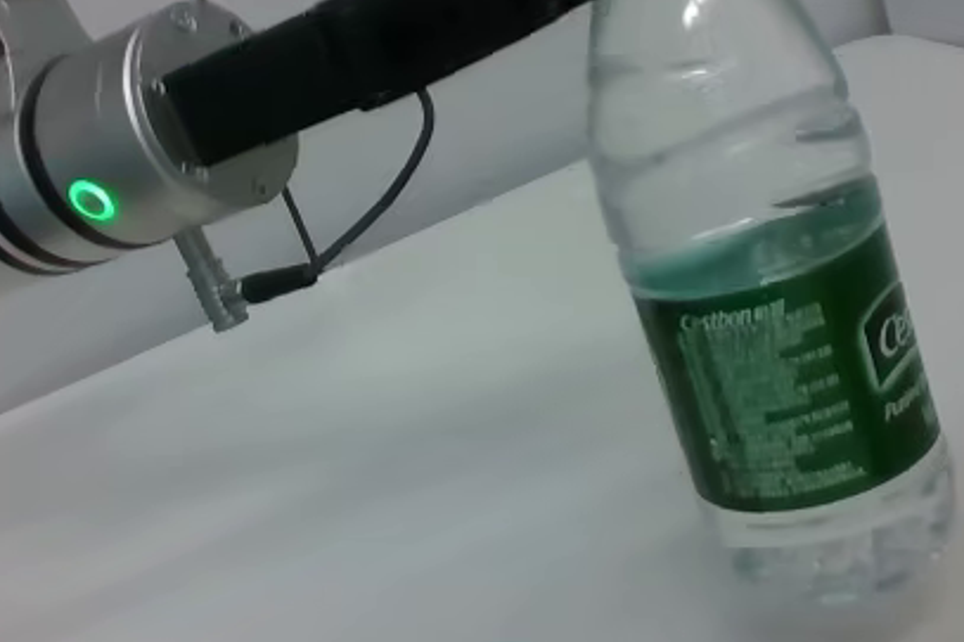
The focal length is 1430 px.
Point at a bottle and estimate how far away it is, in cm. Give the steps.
Pixel: (725, 140)
Edges: (616, 248), (871, 175)
Size in the image = √((871 − 616)² + (248 − 175)²) = 265 px
True size ≈ 5.7 cm
Distance from the camera = focal length × true size ÷ size in the image = 1430 × 5.7 ÷ 265 = 30.8 cm
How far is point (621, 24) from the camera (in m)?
0.301
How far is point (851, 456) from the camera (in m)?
0.325
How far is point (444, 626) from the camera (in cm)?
45.4
